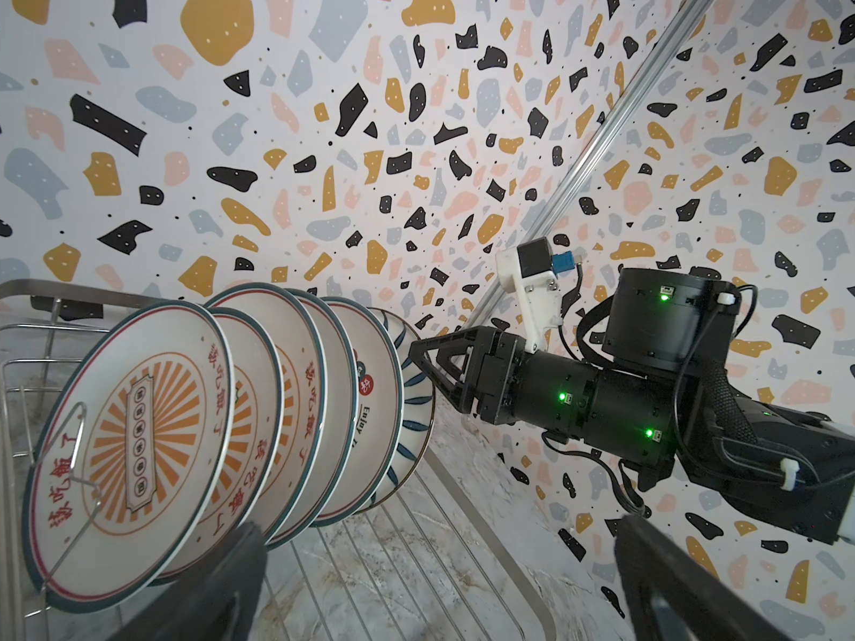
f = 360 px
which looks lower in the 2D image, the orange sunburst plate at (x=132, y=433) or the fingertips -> the fingertips
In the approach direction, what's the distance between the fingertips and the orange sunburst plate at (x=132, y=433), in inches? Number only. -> 5.4
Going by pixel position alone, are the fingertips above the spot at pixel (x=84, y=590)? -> yes
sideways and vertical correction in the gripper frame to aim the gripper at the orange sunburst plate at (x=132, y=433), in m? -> left: 0.212; down: 0.080
